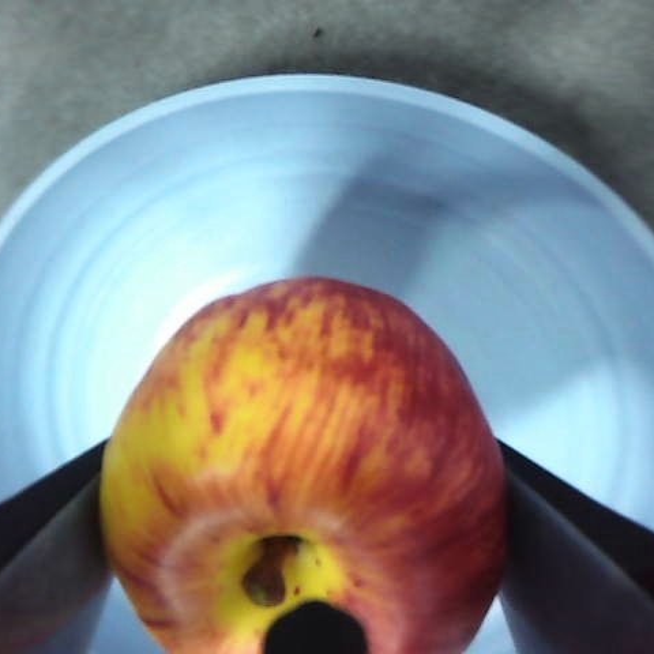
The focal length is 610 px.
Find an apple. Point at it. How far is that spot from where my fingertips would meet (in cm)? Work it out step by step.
Where the fingertips would meet: pixel (305, 443), depth ≈ 13.4 cm
Apple: pixel (303, 453), depth ≈ 7.9 cm
Ahead = object depth − fingertip depth = 7.9 − 13.4 = -5.5 cm
Right of the fingertips ≈ 0.0 cm
Down from the fingertips ≈ -0.9 cm
Distance = √(ahead² + right² + down²) = √((-5.5)² + 0.0² + (-0.9)²) = 5.6 cm
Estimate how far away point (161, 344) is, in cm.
18.2
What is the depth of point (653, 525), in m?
0.165
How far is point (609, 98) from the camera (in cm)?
14.4
